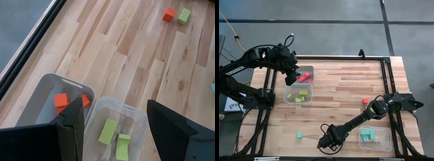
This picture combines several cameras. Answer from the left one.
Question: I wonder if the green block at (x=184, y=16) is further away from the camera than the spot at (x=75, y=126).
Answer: Yep

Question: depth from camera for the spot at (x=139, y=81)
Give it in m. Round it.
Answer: 0.45 metres

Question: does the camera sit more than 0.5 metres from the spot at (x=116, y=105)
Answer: Nope

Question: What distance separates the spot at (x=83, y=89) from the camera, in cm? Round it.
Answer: 39 centimetres

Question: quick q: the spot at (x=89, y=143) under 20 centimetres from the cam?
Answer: Nope

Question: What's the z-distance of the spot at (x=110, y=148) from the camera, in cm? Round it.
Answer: 38 centimetres

